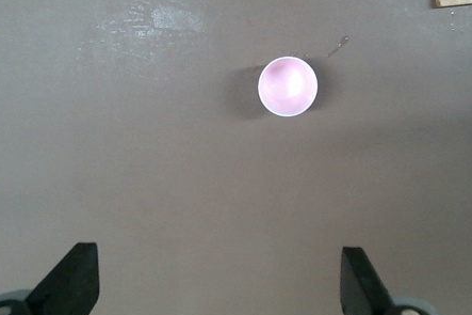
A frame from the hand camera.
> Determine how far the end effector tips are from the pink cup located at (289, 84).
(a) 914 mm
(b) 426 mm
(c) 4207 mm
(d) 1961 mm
(b)
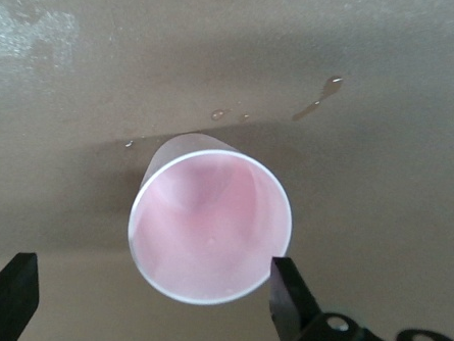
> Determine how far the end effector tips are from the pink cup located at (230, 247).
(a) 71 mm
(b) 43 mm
(a)
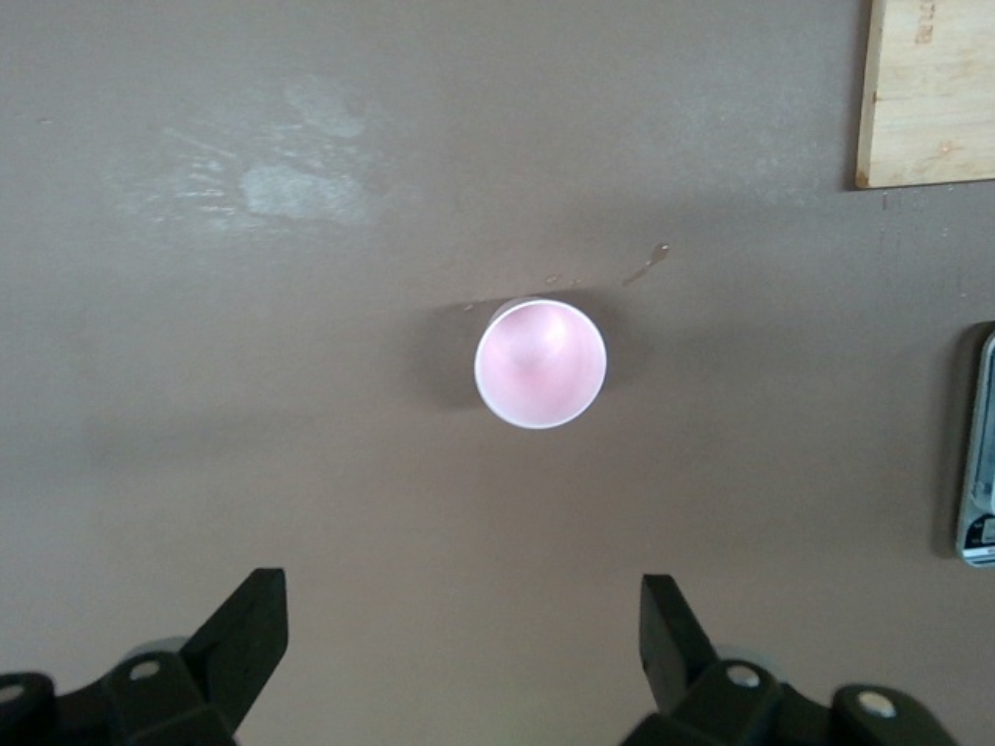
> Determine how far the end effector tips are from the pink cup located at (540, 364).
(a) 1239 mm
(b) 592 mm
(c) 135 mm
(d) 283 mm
(d)
